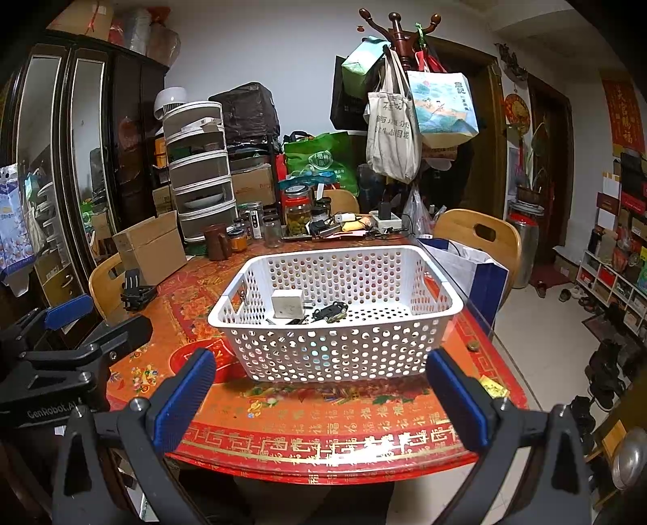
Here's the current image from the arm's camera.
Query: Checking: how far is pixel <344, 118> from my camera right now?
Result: About 100cm.
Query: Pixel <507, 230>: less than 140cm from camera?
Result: Yes.
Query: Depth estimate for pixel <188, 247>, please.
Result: About 91cm.
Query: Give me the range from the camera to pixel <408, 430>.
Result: About 25cm.
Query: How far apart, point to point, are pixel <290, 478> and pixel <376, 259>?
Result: About 37cm.
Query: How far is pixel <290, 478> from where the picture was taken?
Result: About 21cm.
